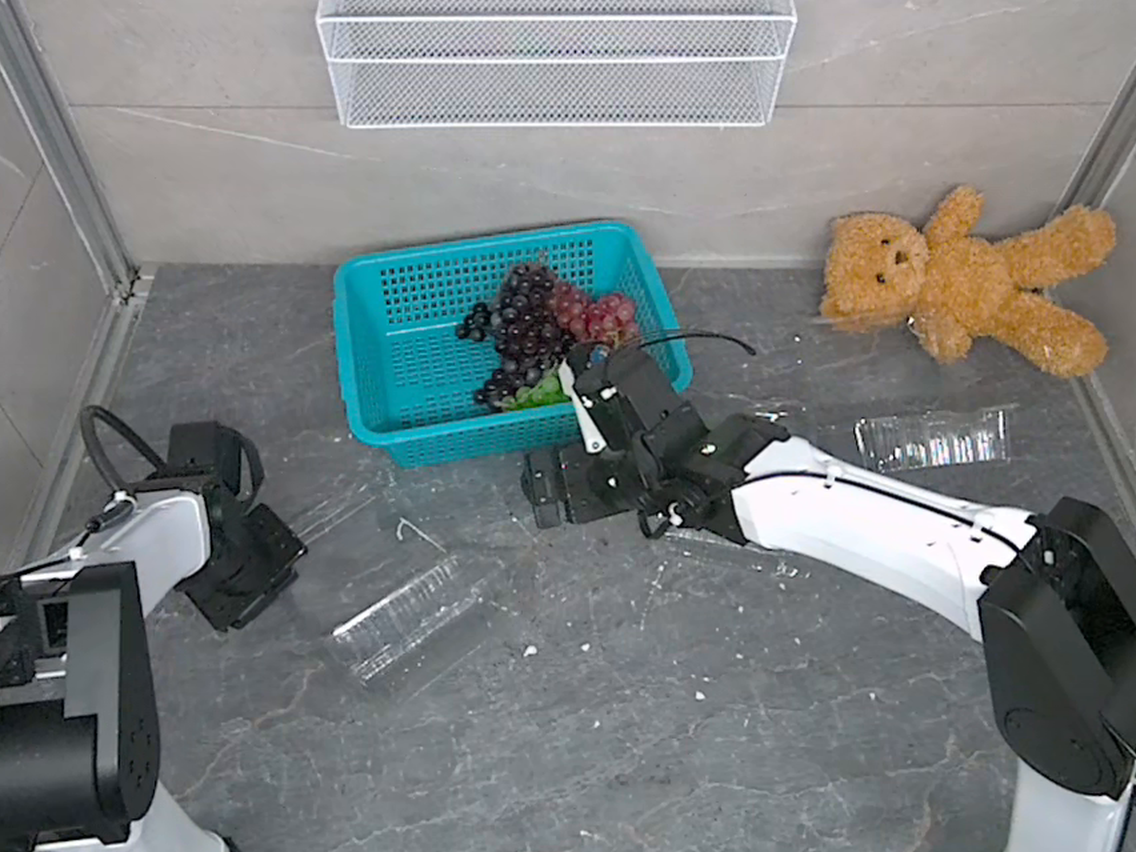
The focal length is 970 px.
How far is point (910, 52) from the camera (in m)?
1.033
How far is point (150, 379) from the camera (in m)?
1.125
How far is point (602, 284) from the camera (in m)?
1.178
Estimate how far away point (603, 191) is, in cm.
118.7
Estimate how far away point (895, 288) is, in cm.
111.6
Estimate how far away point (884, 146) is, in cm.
112.3
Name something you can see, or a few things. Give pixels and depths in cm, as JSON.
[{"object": "brown teddy bear", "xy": [883, 272], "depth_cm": 111.3}, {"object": "white wire mesh shelf", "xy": [714, 50], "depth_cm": 90.1}]
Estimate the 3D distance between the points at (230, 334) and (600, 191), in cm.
47.9
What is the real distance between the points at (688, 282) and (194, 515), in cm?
72.7
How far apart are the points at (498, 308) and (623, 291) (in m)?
0.151
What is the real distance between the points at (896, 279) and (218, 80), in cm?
78.8
